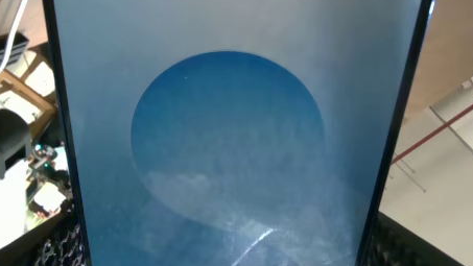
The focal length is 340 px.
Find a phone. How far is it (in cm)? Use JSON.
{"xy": [236, 24], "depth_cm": 6.7}
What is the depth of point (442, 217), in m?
2.620
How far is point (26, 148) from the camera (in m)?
0.479
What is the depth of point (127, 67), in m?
0.071
